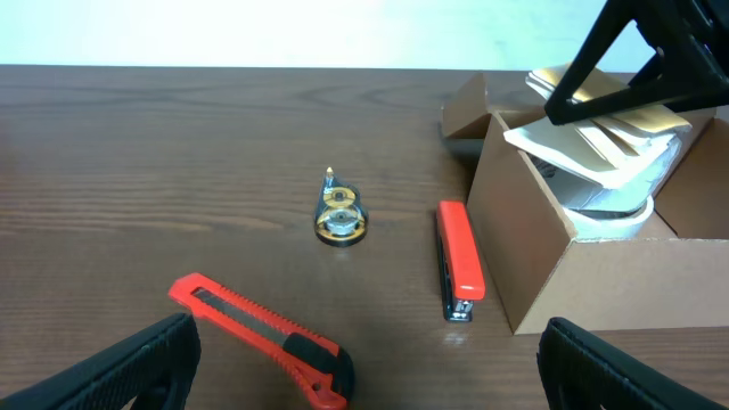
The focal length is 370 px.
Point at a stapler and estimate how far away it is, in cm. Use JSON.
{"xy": [461, 273], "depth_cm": 24.0}
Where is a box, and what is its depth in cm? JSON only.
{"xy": [646, 283], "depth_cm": 21.9}
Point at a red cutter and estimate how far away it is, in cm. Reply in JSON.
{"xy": [310, 357], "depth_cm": 22.4}
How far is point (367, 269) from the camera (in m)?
0.290
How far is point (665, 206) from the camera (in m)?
0.353
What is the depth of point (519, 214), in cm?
24.6
